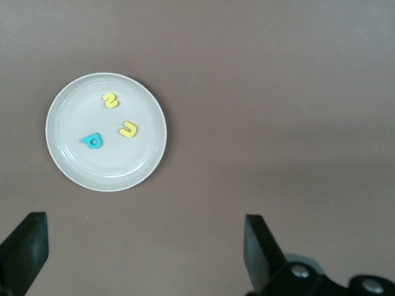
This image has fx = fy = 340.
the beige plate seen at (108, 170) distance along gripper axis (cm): 39.9
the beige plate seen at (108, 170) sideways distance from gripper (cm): left: 9.2
